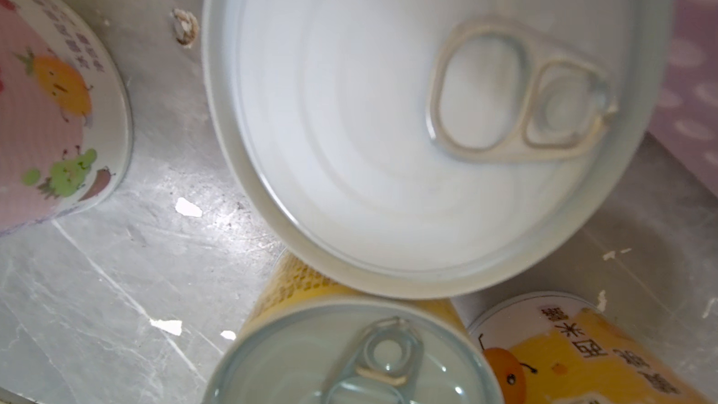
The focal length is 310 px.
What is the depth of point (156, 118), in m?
0.113
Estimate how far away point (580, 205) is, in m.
0.059
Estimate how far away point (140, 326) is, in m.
0.143
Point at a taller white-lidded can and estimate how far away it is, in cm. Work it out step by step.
Pixel: (432, 107)
Edge pixels: (217, 132), (642, 132)
Apparent size = 642 - 217 = 425 px
Actual size ~ 7.6 cm
Depth = focal length * actual size / apparent size = 310 * 7.6 / 425 = 5.5 cm
